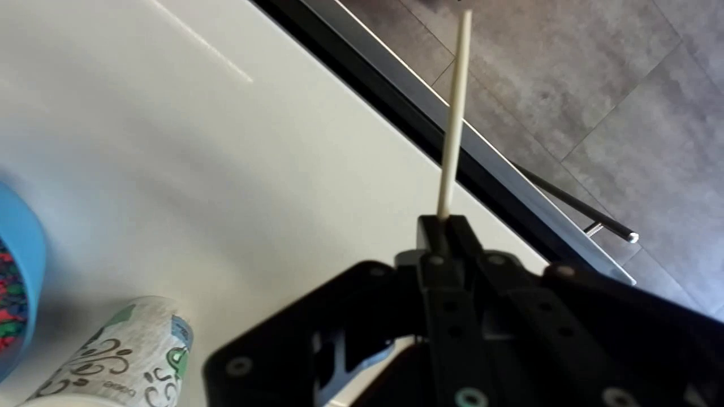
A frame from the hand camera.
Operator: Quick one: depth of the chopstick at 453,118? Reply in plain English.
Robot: The distance between the camera and the chopstick at 453,118 comes out to 14.7 centimeters.
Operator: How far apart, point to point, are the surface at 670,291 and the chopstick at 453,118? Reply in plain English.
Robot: The distance from the surface at 670,291 to the chopstick at 453,118 is 170.1 centimeters.
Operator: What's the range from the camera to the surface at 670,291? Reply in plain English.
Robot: In this image, the depth of the surface at 670,291 is roughly 145.3 centimeters.
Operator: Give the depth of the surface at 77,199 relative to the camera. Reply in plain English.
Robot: Judging by eye, the surface at 77,199 is 29.0 centimeters from the camera.
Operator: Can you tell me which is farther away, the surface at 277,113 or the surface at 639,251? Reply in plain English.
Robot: Between the surface at 277,113 and the surface at 639,251, the one lying at greater depth is the surface at 639,251.
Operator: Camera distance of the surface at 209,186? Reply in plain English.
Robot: The depth at the surface at 209,186 is 29.5 centimeters.
